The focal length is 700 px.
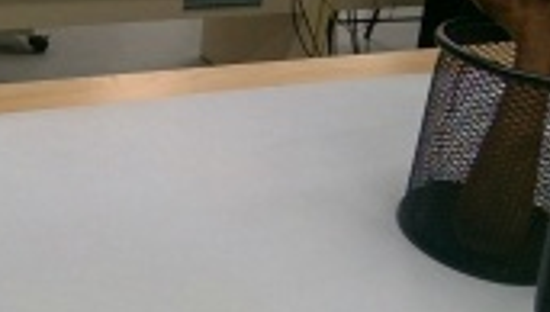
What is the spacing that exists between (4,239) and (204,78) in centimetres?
28.1

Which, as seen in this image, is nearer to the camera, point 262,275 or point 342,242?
point 262,275

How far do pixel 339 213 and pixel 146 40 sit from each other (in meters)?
2.088

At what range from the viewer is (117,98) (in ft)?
1.643

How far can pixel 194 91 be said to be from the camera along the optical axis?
1.742ft

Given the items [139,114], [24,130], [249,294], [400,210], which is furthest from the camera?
[139,114]

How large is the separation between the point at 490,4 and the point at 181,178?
0.569 ft

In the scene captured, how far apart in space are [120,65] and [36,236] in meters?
1.880

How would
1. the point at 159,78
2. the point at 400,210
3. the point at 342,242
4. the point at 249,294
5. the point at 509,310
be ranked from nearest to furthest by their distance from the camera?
the point at 249,294, the point at 509,310, the point at 342,242, the point at 400,210, the point at 159,78

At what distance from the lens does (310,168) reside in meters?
0.409

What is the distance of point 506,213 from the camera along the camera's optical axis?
32.7 cm

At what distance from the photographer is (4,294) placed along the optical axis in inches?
10.60

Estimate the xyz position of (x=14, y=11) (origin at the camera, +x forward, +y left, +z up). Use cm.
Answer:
(140.3, 54.9, 30.8)

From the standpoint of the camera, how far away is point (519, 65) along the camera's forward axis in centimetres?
35.9

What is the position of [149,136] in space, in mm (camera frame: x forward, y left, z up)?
(418, 76, 12)

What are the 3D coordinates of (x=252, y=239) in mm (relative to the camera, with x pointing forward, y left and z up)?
(337, 12, -40)

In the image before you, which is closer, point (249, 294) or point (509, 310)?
point (249, 294)

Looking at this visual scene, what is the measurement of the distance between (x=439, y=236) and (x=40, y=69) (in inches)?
73.48

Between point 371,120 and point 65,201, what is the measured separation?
0.226 m

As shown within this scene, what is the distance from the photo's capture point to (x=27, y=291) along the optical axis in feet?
0.901

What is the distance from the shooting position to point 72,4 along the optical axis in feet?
4.812

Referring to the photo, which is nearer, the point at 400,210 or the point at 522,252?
the point at 522,252

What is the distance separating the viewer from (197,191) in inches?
14.47
